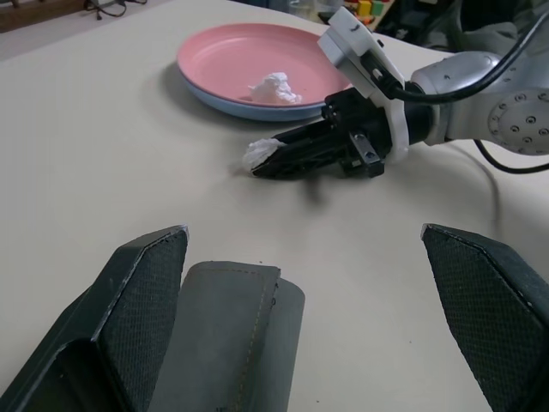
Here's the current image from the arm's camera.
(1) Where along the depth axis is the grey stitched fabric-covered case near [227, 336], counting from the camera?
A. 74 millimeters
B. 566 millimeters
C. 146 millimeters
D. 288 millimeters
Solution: C. 146 millimeters
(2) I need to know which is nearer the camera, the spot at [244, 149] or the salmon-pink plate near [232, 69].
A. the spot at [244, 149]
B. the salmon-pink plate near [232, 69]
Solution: A. the spot at [244, 149]
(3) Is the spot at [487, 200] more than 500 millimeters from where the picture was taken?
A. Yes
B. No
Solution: B. No
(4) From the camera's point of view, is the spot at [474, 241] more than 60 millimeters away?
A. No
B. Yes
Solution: B. Yes
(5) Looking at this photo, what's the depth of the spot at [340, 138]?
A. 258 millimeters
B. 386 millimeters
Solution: A. 258 millimeters
